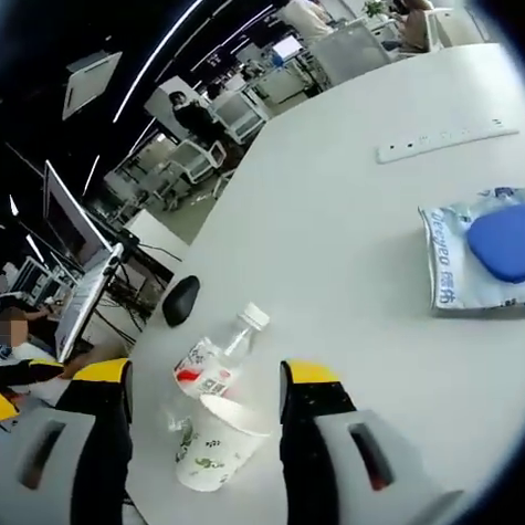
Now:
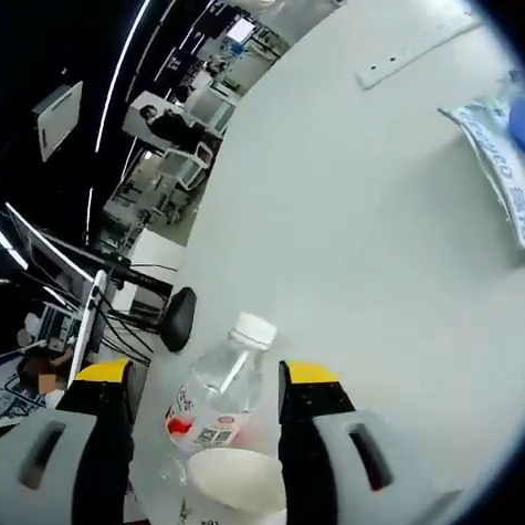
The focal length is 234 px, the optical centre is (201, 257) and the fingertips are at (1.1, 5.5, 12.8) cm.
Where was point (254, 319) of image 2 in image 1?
[256, 309]
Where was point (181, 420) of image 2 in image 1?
[191, 371]
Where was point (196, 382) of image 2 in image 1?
[206, 345]
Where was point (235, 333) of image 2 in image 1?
[244, 316]
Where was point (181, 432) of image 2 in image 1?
[190, 380]
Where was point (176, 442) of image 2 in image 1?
[183, 388]
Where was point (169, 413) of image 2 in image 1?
[179, 366]
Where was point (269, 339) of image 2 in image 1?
[264, 323]
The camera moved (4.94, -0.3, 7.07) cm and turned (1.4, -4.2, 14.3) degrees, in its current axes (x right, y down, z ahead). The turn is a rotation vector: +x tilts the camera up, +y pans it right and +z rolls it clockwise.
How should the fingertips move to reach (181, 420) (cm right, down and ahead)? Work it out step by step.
Match in image 1: (191, 371)
Lens distortion: too large to triangulate
Depth by eye ≈ 13.9 cm
Right of the camera ≈ -1.4 cm
Down from the camera ≈ 11.9 cm
Offset = (right, down, depth) - fingertips = (-1.4, 11.9, 13.9) - (1.1, 5.5, 12.8) = (-2.5, 6.4, 1.1) cm
Between the fingers? no
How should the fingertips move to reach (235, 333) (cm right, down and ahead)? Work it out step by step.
Match in image 1: (244, 316)
Lens distortion: small
Without the rotation = (244, 316) rotated by (-1.4, 4.2, -14.3) degrees = (277, 308)
Disparity in x = 277 - 235 = 42 px
Pixels from centre = 277 - 201 = 76 px
Depth = (focal length · move right - pixels from centre · move ahead) / disparity = (234 · 4.94 - 76 · 7.07) / 42 = (1155.96 - 537.32) / 42 = 618.64 / 42 = 14.7 cm
Right of the camera ≈ 2.3 cm
Down from the camera ≈ 5.1 cm
Offset = (right, down, depth) - fingertips = (2.3, 5.1, 14.7) - (1.1, 5.5, 12.8) = (1.2, -0.4, 1.9) cm
Between the fingers? no
